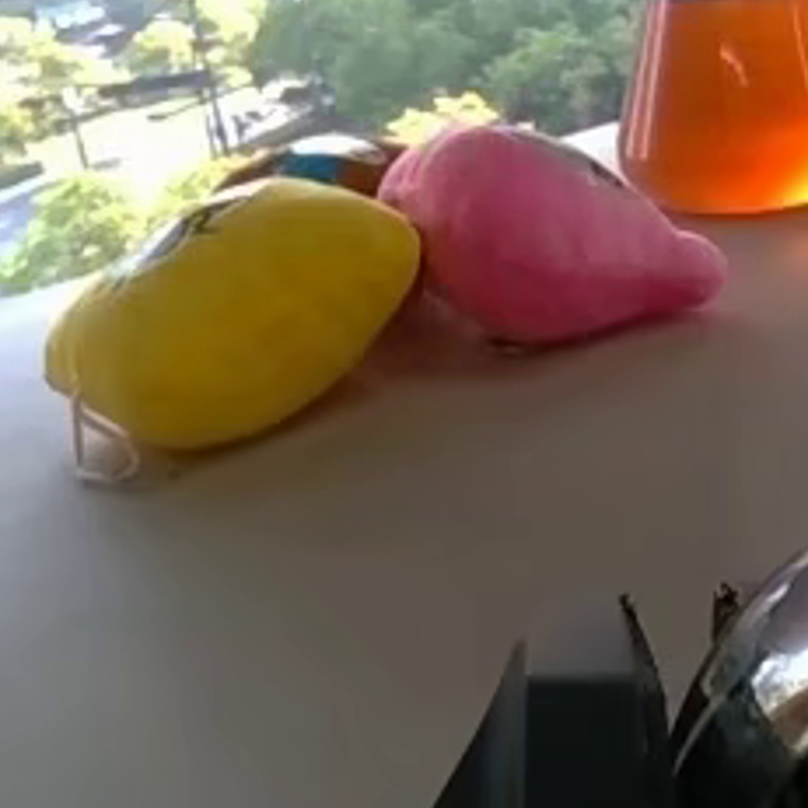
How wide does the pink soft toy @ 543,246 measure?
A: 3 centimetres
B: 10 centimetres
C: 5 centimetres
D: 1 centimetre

C

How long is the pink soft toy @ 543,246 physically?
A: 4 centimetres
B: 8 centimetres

B

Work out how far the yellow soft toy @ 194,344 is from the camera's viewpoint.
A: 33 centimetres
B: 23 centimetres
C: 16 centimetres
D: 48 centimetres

A

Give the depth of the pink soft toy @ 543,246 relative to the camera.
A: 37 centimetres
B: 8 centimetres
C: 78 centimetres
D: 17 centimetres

A

